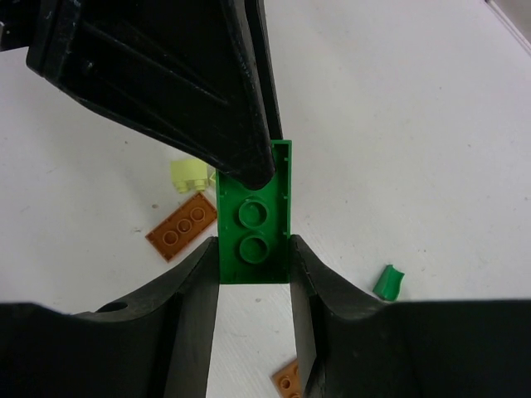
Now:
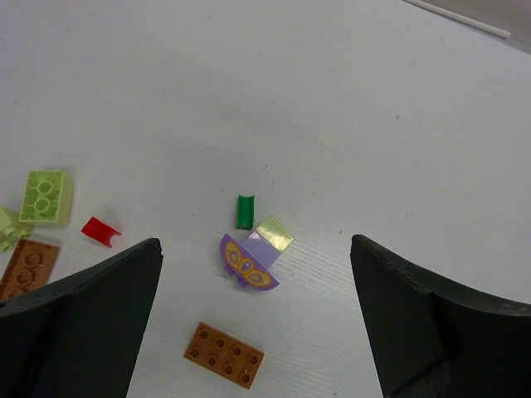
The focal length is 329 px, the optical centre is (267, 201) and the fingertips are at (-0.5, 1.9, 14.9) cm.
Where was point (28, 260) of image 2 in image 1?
[194, 212]
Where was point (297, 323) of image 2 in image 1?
out of view
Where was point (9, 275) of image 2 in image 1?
[173, 216]
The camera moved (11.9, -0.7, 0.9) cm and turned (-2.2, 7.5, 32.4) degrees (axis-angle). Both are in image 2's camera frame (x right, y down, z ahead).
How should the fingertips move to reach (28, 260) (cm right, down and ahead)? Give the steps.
In image 1: (194, 212)
Lens distortion: small
With the camera's turn undone = (194, 212) rotated by (2.2, -7.5, -32.4) degrees = (164, 251)
Shift in x = 164 - 28 = 136 px
Pixels from centre = 164 - 267 = -103 px
Depth = (focal length * move right - pixels from centre * move ahead) / shift = (329 * 11.9 - (-103) * 0.9) / 136 = (3915.1 - (-92.7)) / 136 = 4007.8 / 136 = 29.5 cm
Right of the camera: about -21.7 cm
Down from the camera: about 5.4 cm
Offset = (right, down, depth) - fingertips = (-21.7, 5.4, 29.5) - (-0.5, 1.9, 14.9) = (-21.2, 3.5, 14.6) cm
Would closing now pinch that exact spot? no
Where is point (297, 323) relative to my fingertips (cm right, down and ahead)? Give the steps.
In image 1: out of view, so can't triangulate
Depth: about 30.2 cm
Right of the camera = (x - centre x) * depth / focal length = (297 - 267) * 30.2 / 329 = 2.8 cm
Down from the camera = (y - centre y) * depth / focal length = (323 - 201) * 30.2 / 329 = 11.2 cm
Offset = (right, down, depth) - fingertips = (2.8, 11.2, 30.2) - (-0.5, 1.9, 14.9) = (3.3, 9.3, 15.3) cm
Would closing now pinch that exact spot? no
